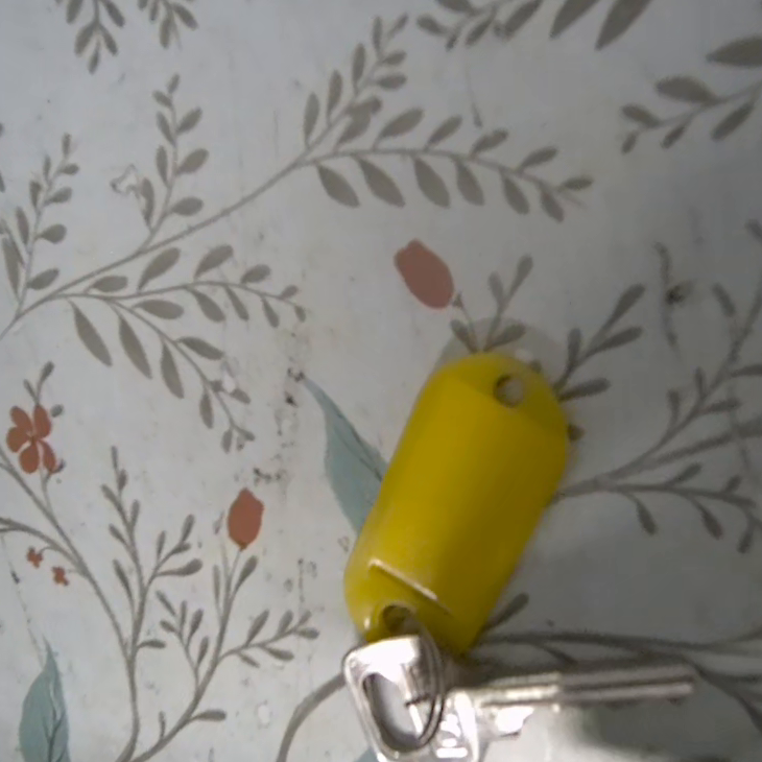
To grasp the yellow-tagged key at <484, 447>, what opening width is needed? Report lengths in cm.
2.2 centimetres
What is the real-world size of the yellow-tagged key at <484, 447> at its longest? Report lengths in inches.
1.7 inches
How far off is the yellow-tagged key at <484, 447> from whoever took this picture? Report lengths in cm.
9.5 centimetres
